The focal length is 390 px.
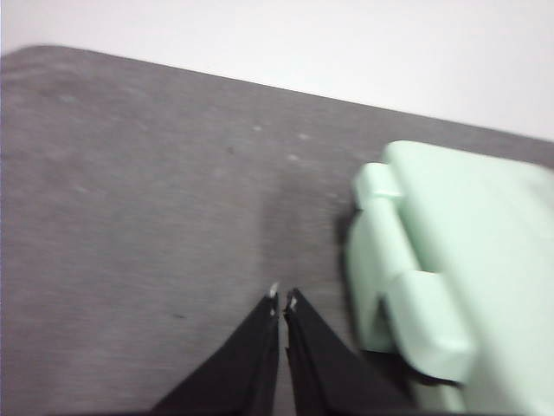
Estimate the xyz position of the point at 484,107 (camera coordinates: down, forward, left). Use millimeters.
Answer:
(-185, 727, -369)

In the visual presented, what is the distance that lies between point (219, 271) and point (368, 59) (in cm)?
52.5

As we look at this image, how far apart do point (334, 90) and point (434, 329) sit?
585 millimetres

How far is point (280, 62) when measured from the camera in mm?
674

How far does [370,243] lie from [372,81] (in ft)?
1.69

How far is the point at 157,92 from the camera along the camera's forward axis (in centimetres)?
55.5

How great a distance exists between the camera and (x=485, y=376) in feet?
0.55

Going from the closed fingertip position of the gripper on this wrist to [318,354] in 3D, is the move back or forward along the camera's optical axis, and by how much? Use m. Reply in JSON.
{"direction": "back", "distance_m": 0.040}

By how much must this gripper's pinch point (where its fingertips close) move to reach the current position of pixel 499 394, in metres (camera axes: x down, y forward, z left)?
(0.046, 0.037, -0.087)

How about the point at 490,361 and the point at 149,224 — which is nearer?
the point at 490,361

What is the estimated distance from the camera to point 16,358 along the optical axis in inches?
8.21

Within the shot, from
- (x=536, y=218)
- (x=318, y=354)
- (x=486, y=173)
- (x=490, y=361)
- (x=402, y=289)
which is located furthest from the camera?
(x=486, y=173)

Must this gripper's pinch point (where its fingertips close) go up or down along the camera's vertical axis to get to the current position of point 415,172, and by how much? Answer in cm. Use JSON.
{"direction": "up", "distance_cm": 5.7}

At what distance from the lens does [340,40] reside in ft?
2.16

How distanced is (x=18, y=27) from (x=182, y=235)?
21.93 inches

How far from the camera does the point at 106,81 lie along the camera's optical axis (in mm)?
549

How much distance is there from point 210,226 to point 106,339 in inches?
4.97

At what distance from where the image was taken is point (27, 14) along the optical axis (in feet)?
2.03

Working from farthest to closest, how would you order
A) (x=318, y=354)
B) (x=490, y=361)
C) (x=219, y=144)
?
(x=219, y=144) → (x=490, y=361) → (x=318, y=354)

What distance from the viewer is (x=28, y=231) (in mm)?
285

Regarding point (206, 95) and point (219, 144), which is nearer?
point (219, 144)

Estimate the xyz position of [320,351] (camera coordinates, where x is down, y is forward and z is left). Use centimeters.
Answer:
(3.0, 8.4, -0.8)

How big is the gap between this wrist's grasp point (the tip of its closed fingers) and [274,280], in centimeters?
17.4

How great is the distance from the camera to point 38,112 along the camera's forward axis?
43.6cm

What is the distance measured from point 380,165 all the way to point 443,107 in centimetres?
49.1

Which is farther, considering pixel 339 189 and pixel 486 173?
pixel 339 189

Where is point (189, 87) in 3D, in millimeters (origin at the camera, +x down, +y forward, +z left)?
(-183, 599, 144)
